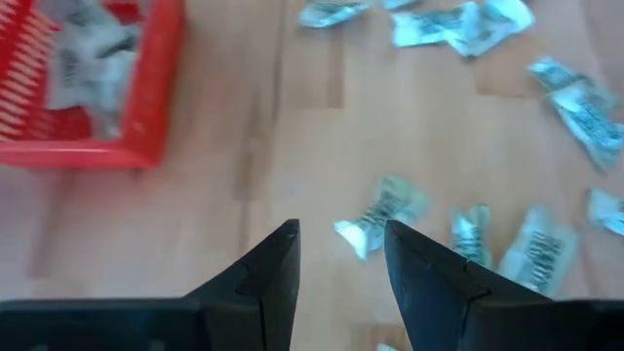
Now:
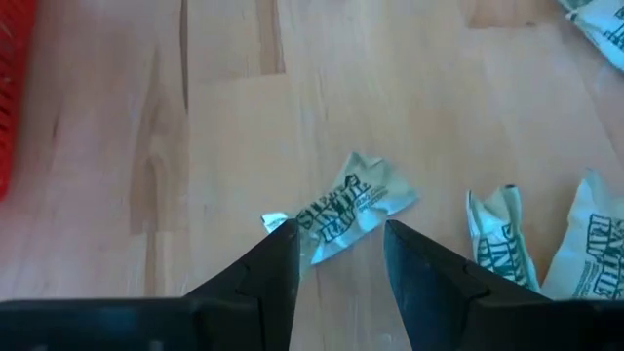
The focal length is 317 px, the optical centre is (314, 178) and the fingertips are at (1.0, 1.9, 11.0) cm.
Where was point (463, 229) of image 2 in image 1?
[448, 228]
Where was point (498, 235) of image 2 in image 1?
[469, 234]
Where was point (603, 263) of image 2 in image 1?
[536, 263]
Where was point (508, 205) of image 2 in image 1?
[479, 216]
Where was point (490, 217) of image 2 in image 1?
[466, 222]
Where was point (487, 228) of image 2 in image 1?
[462, 229]
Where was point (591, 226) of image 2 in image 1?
[532, 238]
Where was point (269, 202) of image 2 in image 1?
[329, 202]
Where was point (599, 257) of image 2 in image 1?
[534, 259]
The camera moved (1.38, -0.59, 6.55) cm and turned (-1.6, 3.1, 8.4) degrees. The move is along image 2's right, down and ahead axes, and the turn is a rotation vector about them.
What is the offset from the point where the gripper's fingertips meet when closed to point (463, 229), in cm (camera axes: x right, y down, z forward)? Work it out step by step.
Match in image 1: (448, 228)
Lens distortion: small
With the camera's turn undone = (448, 228) rotated by (1.6, -3.1, -8.4) degrees = (433, 200)
Parallax in x = 433 - 463 = -30 px
Pixels from centre = 433 - 314 = 119 px
Depth = (focal length × move right - pixels from centre × move ahead) / parallax = (317 × 1.38 - 119 × 6.55) / (-30) = (437.46 - 779.45) / (-30) = -341.99 / (-30) = 11.4 cm
Right of the camera = (x - centre x) × depth / focal length = (463 - 314) × 11.4 / 317 = 5.4 cm
Down from the camera = (y - centre y) × depth / focal length = (229 - 178) × 11.4 / 317 = 1.8 cm
From the fingertips = (right, down, depth) - fingertips = (5.4, 1.8, 11.4) - (1.0, 1.9, 11.0) = (4.4, -0.1, 0.4) cm
If I closed now, would that point be between the fingertips? maybe
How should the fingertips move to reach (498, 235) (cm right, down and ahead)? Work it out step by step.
Match in image 1: (469, 234)
Lens distortion: small
With the camera's turn undone = (469, 234) rotated by (1.6, -3.1, -8.4) degrees = (453, 202)
Parallax in x = 453 - 498 = -45 px
Pixels from centre = 453 - 314 = 139 px
Depth = (focal length × move right - pixels from centre × move ahead) / parallax = (317 × 1.38 - 139 × 6.55) / (-45) = (437.46 - 910.45) / (-45) = -472.99 / (-45) = 10.5 cm
Right of the camera = (x - centre x) × depth / focal length = (498 - 314) × 10.5 / 317 = 6.1 cm
Down from the camera = (y - centre y) × depth / focal length = (235 - 178) × 10.5 / 317 = 1.9 cm
From the fingertips = (right, down, depth) - fingertips = (6.1, 1.9, 10.5) - (1.0, 1.9, 11.0) = (5.1, 0.0, -0.5) cm
If I closed now, would that point be between the fingertips? no
